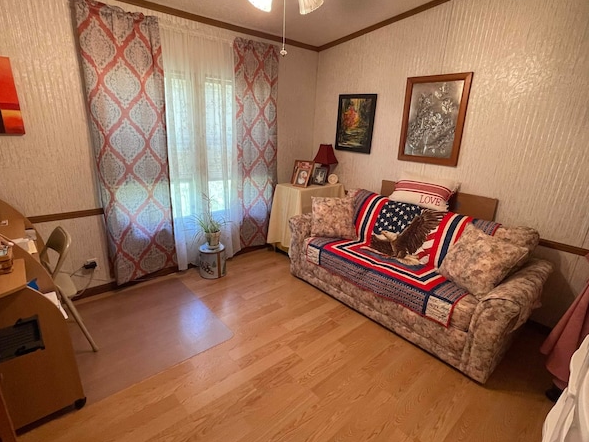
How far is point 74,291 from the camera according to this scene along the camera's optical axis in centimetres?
189

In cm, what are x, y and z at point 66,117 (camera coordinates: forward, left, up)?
(227, 170, 77)

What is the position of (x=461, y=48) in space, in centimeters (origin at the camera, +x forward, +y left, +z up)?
(242, -138, 143)

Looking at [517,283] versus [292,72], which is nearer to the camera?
[517,283]

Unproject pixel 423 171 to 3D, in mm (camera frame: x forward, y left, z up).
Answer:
(2808, -1237, 474)

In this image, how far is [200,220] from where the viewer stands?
306cm

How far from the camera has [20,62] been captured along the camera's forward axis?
2.04m

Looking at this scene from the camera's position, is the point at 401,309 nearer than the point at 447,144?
Yes

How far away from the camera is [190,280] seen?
2932mm

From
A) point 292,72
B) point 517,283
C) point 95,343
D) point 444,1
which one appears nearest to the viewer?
point 517,283

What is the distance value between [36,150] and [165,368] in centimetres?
181

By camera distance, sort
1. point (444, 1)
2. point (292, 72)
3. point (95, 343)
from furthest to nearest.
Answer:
point (292, 72) → point (444, 1) → point (95, 343)

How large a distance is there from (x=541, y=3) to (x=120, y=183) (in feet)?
11.2

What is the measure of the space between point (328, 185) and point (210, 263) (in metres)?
1.59

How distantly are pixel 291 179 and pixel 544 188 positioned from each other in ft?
7.96

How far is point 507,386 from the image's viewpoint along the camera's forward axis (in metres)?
1.78

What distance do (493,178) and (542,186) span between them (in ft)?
1.07

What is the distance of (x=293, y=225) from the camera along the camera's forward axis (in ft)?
9.29

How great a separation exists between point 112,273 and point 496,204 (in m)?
3.36

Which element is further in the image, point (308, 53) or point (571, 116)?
point (308, 53)

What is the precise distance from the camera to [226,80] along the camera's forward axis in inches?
115

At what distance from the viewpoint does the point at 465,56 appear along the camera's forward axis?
94.7 inches

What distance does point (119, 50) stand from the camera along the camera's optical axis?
231cm
